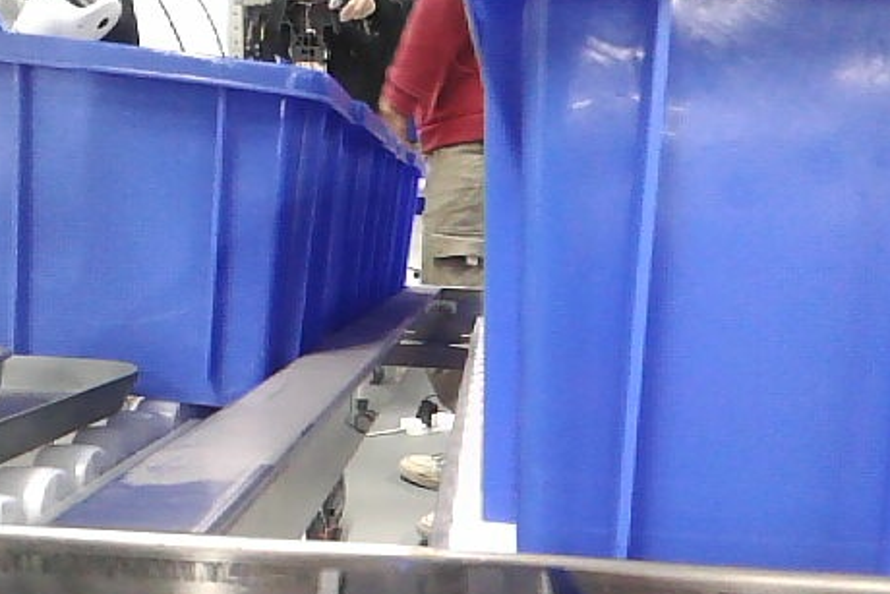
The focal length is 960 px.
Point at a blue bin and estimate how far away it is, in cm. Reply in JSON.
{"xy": [33, 194], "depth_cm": 47.8}
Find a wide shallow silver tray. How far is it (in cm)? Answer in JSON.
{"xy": [47, 397], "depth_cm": 41.3}
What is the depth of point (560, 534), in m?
0.251
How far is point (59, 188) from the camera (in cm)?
47.6
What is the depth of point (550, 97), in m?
0.232
